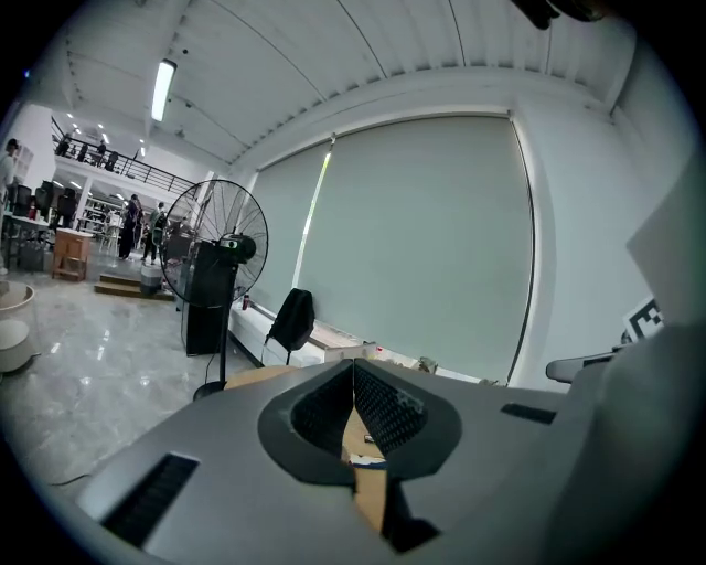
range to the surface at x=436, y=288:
0.939 m.
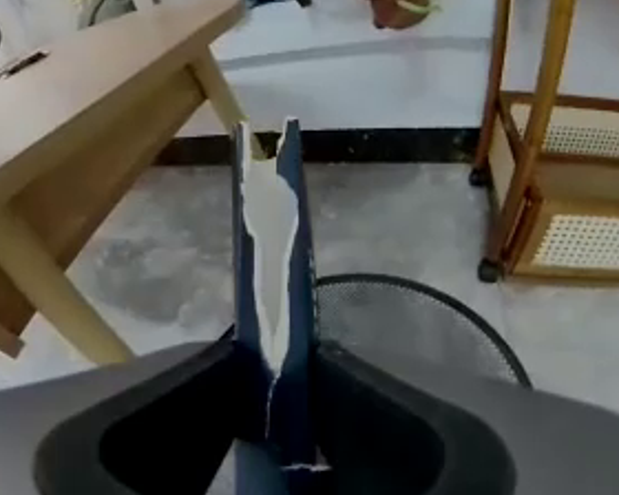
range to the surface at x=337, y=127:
0.695 m.
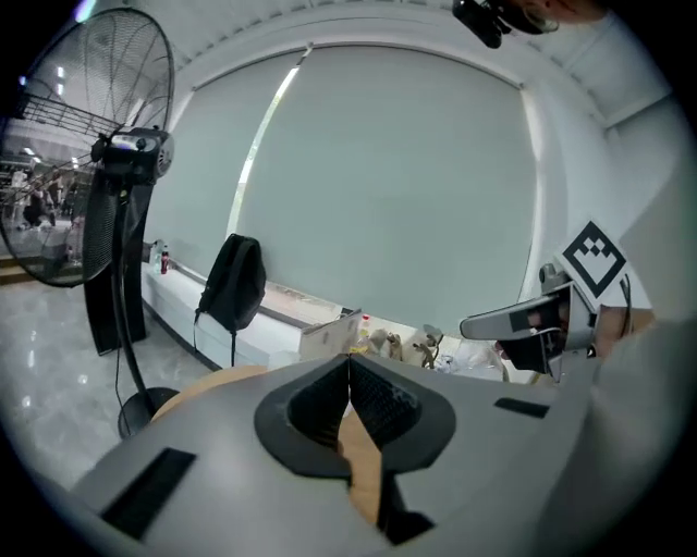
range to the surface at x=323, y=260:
0.812 m.
